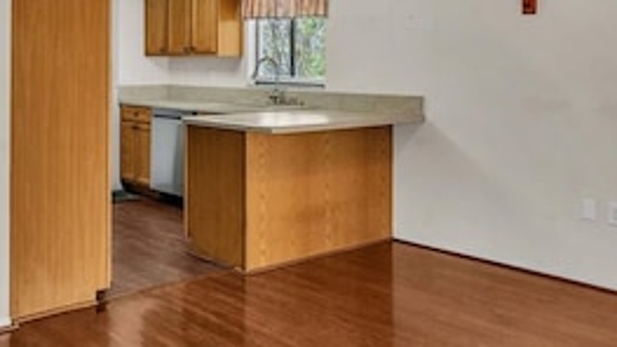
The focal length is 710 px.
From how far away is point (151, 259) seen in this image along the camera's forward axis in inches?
183

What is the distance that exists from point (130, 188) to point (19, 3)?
3684mm

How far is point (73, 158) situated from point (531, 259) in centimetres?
293

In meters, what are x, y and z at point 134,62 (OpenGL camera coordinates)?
(-1.78, 1.14, -7.01)

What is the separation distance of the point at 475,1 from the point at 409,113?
89 centimetres

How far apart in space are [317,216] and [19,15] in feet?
8.12

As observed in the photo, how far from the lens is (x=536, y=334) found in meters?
3.85

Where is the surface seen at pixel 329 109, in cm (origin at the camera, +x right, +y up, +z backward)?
(14, 52, -576)

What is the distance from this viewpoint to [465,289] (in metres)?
4.48

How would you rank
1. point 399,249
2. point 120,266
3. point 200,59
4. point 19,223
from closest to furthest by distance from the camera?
point 19,223
point 120,266
point 399,249
point 200,59

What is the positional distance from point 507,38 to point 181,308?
2.69m

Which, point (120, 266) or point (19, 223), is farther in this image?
point (120, 266)

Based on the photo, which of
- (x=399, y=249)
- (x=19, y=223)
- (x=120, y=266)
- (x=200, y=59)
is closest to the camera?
(x=19, y=223)

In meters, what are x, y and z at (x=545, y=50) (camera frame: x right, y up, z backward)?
(1.41, 0.78, -4.67)

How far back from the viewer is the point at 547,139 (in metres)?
4.74

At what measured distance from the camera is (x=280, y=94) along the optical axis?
20.0 ft

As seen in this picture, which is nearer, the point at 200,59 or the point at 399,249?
the point at 399,249

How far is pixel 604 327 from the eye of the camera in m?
4.03

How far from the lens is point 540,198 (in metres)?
4.81

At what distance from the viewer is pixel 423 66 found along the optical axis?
17.1 ft

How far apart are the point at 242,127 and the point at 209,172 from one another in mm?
556

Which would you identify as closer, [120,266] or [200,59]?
[120,266]

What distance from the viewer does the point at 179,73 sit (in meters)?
7.14
